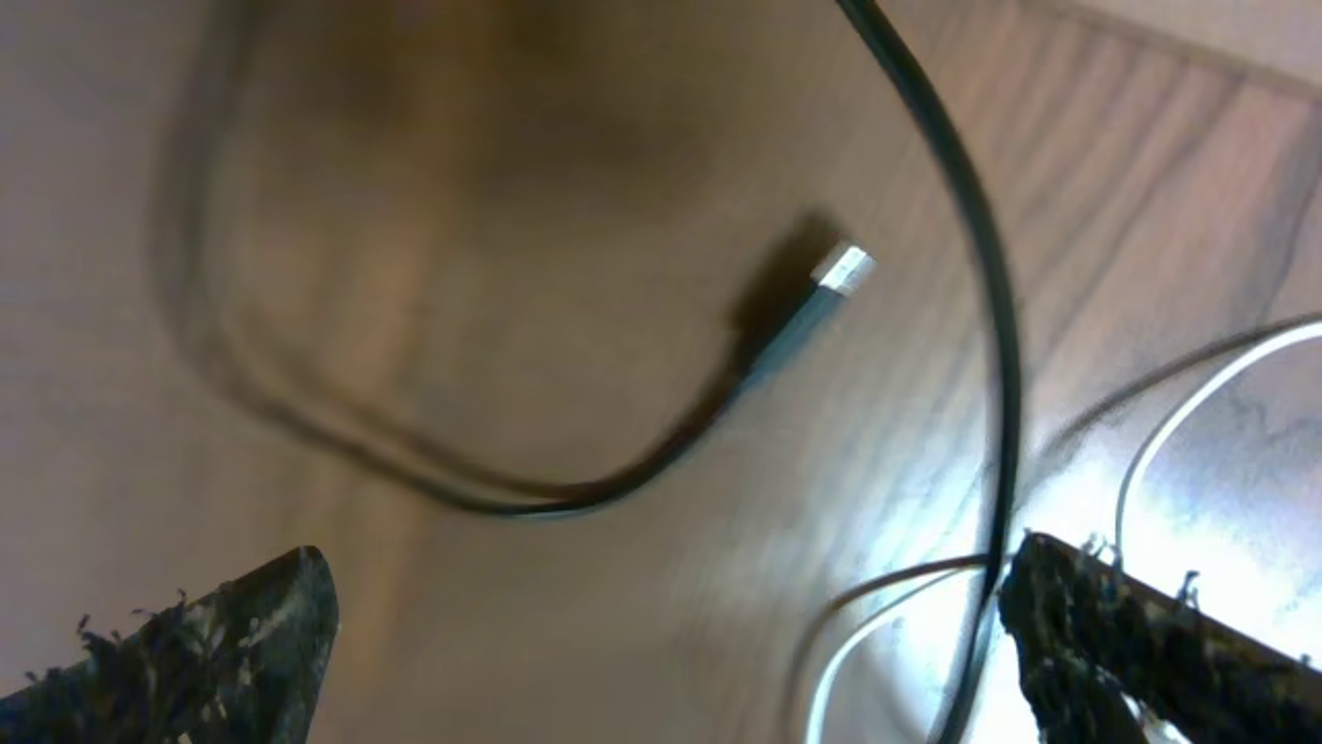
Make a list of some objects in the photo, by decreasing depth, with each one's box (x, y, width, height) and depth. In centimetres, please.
1. black usb cable: [153, 0, 869, 744]; 18.7 cm
2. white cable: [1115, 320, 207, 242]; 16.5 cm

